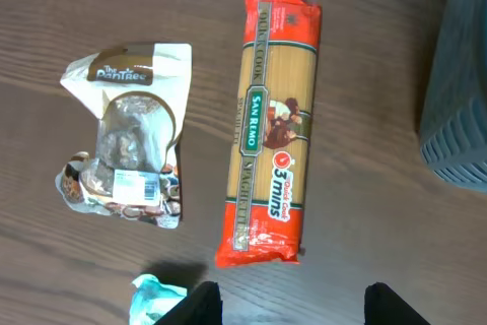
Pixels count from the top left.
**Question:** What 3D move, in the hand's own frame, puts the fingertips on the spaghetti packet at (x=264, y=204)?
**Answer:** 0.031 m to the left, 0.107 m down, 0.242 m forward

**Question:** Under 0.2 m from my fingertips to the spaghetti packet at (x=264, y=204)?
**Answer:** No

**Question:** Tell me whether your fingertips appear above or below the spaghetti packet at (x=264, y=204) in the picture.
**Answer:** Below

